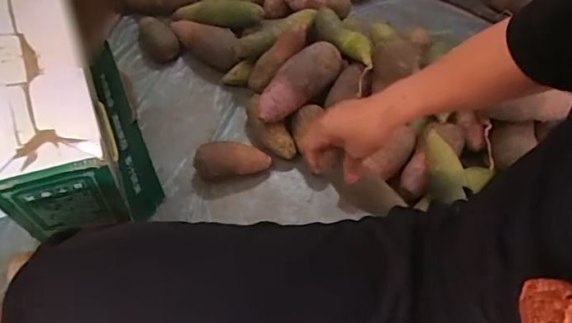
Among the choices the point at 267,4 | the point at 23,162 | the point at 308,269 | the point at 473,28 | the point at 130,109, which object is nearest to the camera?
the point at 308,269

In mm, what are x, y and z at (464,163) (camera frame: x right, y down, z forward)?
(336, 5, 876)

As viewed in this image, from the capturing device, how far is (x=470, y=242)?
0.35 m

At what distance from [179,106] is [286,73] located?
249 millimetres

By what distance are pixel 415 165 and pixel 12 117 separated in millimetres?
629

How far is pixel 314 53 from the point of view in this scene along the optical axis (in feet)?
2.91

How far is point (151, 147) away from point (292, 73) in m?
0.30

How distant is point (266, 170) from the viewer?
0.86m

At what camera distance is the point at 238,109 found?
3.203 feet

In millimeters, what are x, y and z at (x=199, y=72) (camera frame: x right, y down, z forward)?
(-188, -193, 1016)

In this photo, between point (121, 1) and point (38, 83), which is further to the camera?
point (121, 1)

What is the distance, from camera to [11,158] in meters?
0.53

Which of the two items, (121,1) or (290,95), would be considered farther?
(121,1)

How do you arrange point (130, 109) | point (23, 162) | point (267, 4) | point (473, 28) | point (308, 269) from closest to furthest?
point (308, 269), point (23, 162), point (130, 109), point (267, 4), point (473, 28)

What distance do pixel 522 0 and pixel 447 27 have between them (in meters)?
0.19

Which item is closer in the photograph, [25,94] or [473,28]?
[25,94]

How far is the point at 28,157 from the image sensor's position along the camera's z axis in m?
0.54

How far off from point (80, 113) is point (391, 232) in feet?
1.31

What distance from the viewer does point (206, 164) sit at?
0.82 m

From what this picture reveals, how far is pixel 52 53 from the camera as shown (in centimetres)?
60.5

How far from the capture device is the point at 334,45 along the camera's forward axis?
0.91m

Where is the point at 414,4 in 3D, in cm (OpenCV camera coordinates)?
(33.5, -40.8, 121.0)

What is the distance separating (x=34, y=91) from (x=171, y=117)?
14.52 inches
